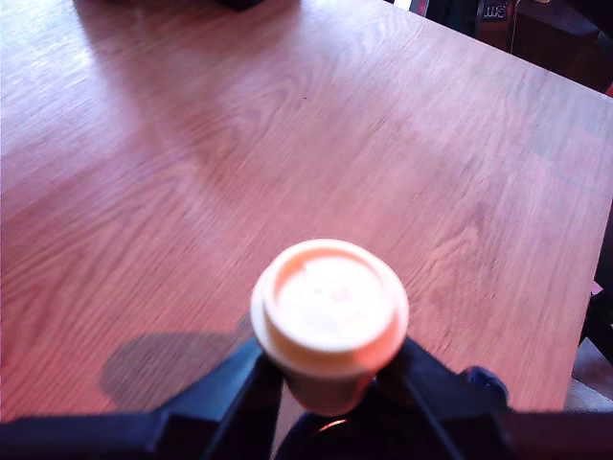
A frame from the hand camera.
Identify the one closer to the camera: the surface at column 515, row 64 or the surface at column 235, row 295.
1. the surface at column 235, row 295
2. the surface at column 515, row 64
1.
is the surface at column 192, row 333 further away than 17 in from cam
1. Yes
2. No
2.
In this picture, how far from the camera is the surface at column 433, row 425?
1. 3 in
2. 8 in
3. 12 in
4. 5 in
1.
does the surface at column 554, row 107 exceed 7.2 in in distance from the camera
1. No
2. Yes
2.
Depth estimate for the surface at column 245, row 293, please.
1. 10 in
2. 5 in
1.
